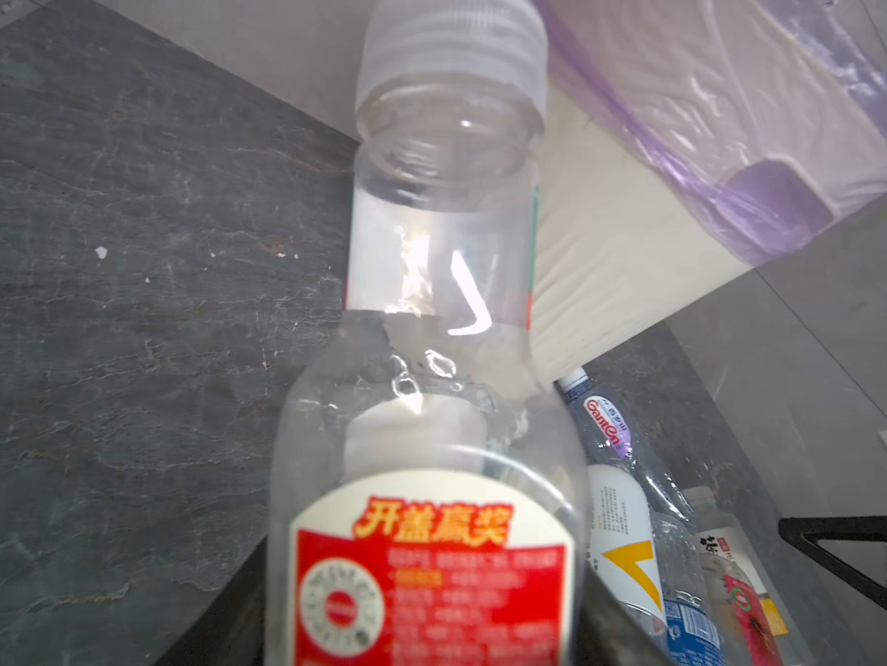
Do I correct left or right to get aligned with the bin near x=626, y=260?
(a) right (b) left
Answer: (a) right
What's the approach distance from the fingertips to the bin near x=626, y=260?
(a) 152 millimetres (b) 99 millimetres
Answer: (a) 152 millimetres
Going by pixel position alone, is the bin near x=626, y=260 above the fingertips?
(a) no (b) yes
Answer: (b) yes
